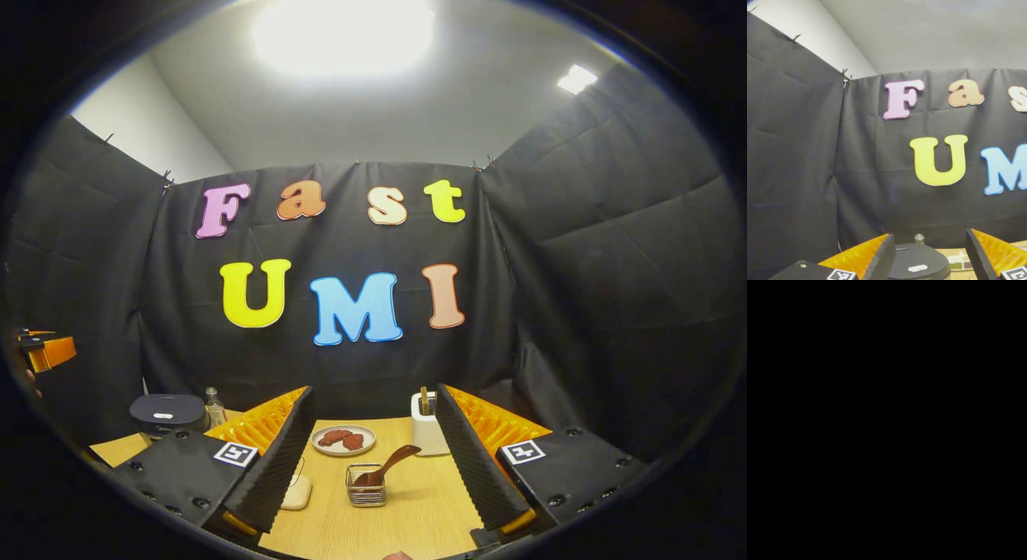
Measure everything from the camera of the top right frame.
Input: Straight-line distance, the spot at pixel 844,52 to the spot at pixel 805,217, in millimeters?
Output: approx 2465 mm
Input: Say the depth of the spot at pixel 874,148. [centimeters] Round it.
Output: I'd estimate 114 cm.
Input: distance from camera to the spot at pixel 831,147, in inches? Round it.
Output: Roughly 48 in from the viewpoint.
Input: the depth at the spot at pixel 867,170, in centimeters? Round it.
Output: That's 110 cm.
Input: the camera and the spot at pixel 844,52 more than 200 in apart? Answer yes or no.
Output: No.
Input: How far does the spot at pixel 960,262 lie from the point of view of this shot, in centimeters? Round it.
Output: About 57 cm.
